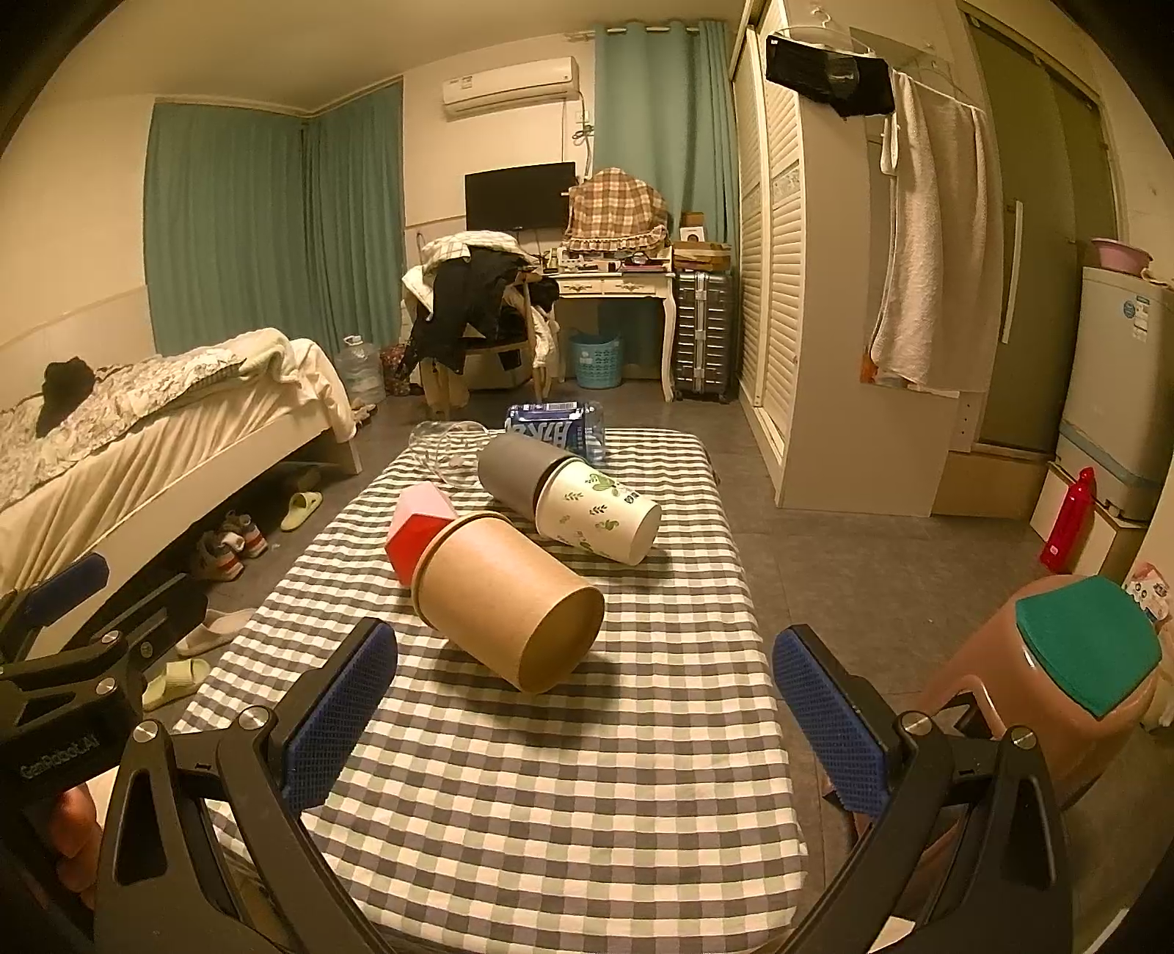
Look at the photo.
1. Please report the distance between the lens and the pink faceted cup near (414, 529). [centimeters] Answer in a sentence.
The pink faceted cup near (414, 529) is at a depth of 30.6cm.
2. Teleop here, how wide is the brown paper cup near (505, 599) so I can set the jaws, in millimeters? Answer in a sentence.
The breadth of the brown paper cup near (505, 599) is about 73mm.
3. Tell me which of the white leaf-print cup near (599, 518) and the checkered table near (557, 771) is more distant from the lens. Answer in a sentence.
Comparing how far the white leaf-print cup near (599, 518) and the checkered table near (557, 771) are from the camera, the farther is the white leaf-print cup.
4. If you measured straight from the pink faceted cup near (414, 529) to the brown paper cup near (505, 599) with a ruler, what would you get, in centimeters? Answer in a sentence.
Going straight from the pink faceted cup near (414, 529) to the brown paper cup near (505, 599) covers 11.9cm.
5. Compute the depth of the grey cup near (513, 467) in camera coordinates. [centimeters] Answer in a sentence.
From where the picture was taken, the grey cup near (513, 467) is about 39.2cm away.
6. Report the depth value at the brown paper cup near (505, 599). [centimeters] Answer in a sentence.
The camera is separated from the brown paper cup near (505, 599) by 22.4cm.
